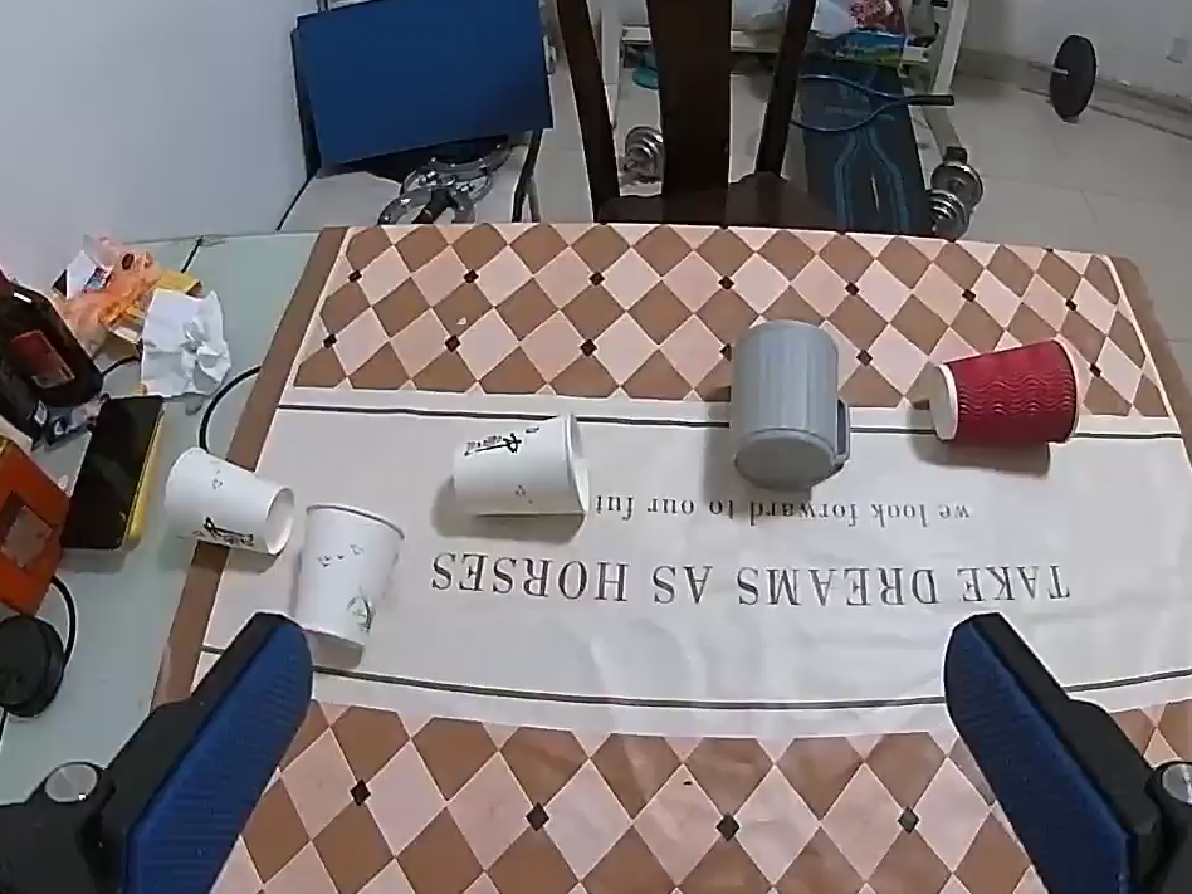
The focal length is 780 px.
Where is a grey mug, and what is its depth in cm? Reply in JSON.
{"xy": [790, 415], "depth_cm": 50.7}
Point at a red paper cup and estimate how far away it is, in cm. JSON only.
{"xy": [1009, 391], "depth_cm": 52.4}
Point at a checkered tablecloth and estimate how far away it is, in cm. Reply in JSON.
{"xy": [692, 821], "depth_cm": 41.4}
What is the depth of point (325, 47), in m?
1.156
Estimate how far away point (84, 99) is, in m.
0.653
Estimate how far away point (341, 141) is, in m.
1.237
